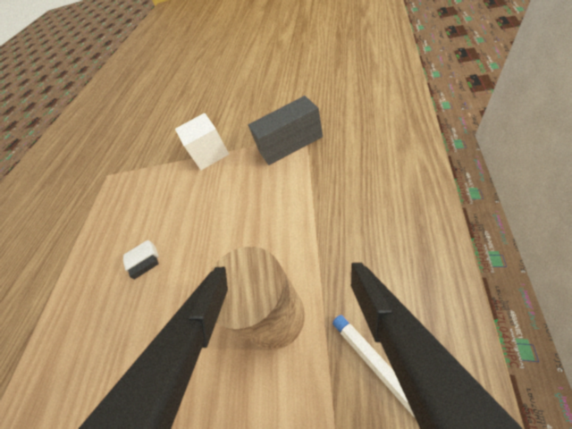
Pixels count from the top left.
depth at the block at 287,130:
11.2 inches
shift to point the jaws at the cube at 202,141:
left by 3.7 inches, then up by 2.4 inches
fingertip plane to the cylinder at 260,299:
0.2 inches
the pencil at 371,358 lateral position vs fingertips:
right by 2.1 inches
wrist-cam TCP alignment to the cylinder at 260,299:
left by 0.6 inches, then down by 0.7 inches
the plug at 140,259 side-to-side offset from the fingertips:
left by 5.5 inches
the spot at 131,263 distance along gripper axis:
4.5 inches
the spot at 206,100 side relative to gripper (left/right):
left
